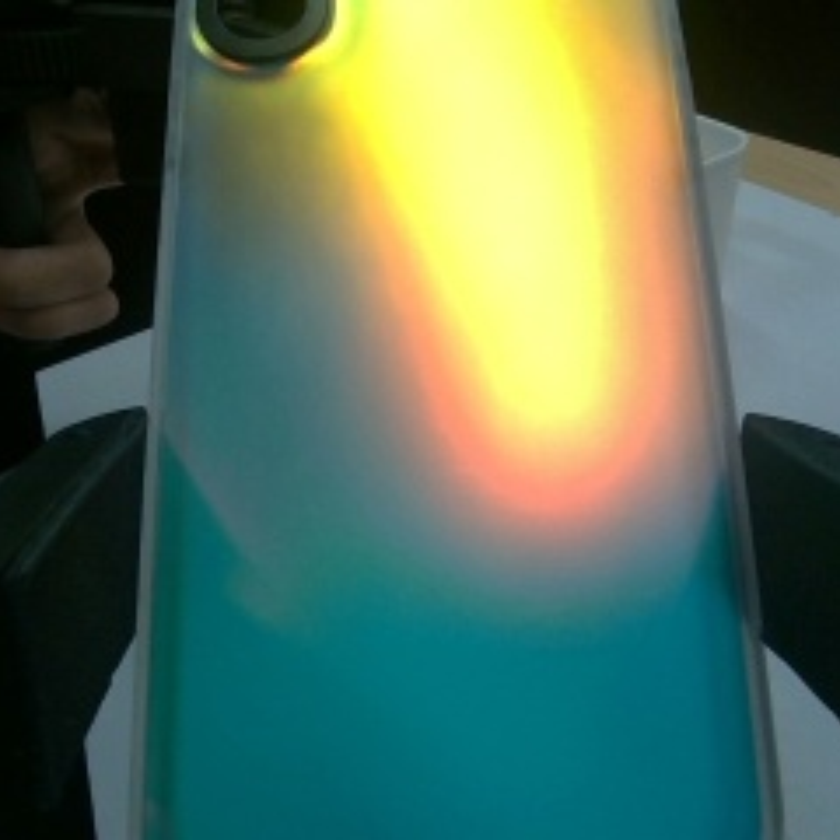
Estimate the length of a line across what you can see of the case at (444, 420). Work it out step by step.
Actual size ≈ 6.3 cm
Edges: (152, 420), (733, 420)
Size in pixels = 733 - 152 = 581 px
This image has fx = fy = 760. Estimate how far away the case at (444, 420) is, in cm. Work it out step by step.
Depth = focal length · actual size / size in pixels = 760 · 6.3 / 581 = 8.2 cm
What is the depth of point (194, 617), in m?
0.08
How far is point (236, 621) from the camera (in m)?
0.08
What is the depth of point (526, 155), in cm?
8.7
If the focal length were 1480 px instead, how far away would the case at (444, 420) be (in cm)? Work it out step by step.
Depth = focal length · actual size / size in pixels = 1480 · 6.3 / 581 = 16.0 cm
